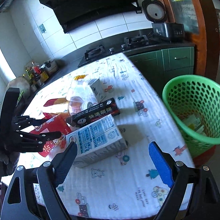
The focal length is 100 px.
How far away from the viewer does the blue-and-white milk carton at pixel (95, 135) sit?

The depth is 18 centimeters.

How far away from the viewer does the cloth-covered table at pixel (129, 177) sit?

The depth is 14 centimeters.

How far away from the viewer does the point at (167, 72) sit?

The depth is 80 centimeters.

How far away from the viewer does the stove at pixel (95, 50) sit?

The depth is 87 centimeters.

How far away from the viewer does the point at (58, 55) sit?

The depth is 108 centimeters.

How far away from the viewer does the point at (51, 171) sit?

The depth is 6 centimeters.

